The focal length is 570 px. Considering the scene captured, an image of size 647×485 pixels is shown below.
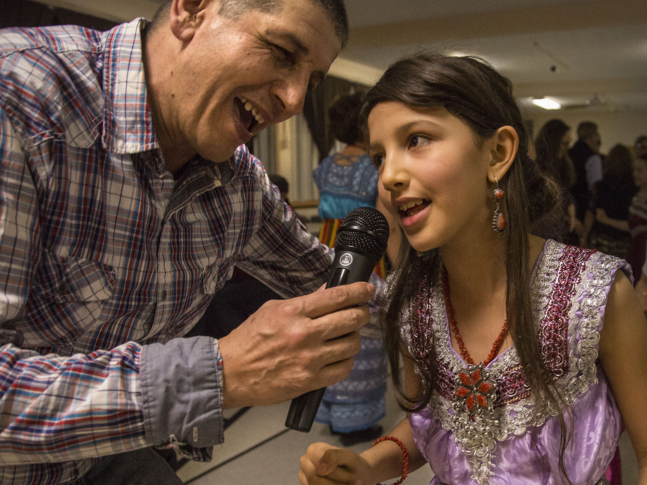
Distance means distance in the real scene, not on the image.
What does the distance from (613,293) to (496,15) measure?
6.33 metres

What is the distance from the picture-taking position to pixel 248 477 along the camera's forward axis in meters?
2.43

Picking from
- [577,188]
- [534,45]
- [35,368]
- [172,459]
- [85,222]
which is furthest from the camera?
[534,45]

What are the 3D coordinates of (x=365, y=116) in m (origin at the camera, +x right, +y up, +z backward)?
(0.08, 0.25, -1.12)

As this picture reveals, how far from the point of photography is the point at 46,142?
0.82m

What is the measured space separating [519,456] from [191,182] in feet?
2.50

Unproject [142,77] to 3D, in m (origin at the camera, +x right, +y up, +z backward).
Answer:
(-0.30, 0.27, -0.96)

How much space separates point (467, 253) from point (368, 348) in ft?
6.56

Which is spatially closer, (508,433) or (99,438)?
(99,438)

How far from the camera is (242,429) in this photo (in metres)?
3.03

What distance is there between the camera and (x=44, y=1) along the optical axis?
186 inches

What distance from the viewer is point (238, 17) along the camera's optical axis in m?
0.96

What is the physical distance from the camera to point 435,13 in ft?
21.3

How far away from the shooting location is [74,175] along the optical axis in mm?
882

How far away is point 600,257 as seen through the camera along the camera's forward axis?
1001mm

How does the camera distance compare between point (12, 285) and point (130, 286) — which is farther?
point (130, 286)

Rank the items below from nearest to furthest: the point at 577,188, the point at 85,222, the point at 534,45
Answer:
the point at 85,222 < the point at 577,188 < the point at 534,45

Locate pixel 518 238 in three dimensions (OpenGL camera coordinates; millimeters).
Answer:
(356, 7, -1034)

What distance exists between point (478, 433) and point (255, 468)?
1.73 metres

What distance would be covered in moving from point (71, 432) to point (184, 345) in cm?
17

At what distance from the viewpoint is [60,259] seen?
2.97 feet

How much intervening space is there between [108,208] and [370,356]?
2.28m

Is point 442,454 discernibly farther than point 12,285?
Yes
